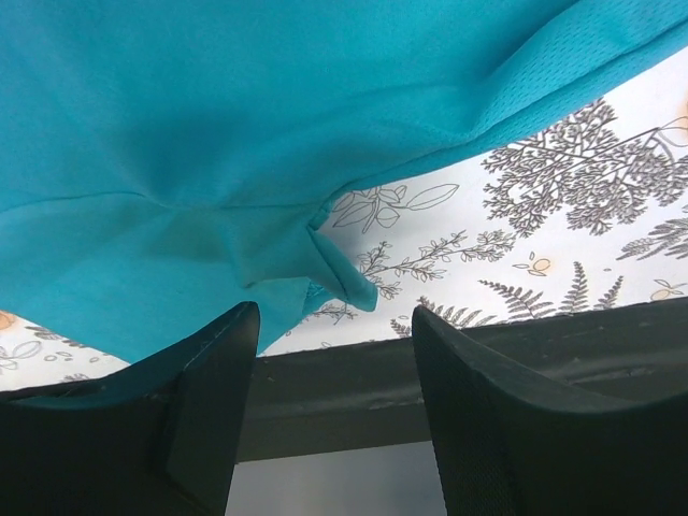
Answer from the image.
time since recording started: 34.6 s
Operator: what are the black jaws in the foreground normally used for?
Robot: they're normally used for gripping and picking things up.
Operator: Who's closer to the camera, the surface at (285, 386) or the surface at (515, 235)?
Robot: The surface at (515, 235) sits closer.
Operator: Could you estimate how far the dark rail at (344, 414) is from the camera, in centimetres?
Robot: I'd estimate 26.9 centimeters.
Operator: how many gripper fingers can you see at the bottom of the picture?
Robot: there are two gripper fingers.
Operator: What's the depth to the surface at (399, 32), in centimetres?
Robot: Around 12.2 centimeters.
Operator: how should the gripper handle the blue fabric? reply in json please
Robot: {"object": "blue fabric", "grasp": "pinch a raised fold or edge", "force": "gentle but firm", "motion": "lift slowly so it doesn't snag"}
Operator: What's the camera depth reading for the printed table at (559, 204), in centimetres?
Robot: Its depth is about 16.8 centimeters.
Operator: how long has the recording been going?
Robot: it's been going for 34.6 seconds.
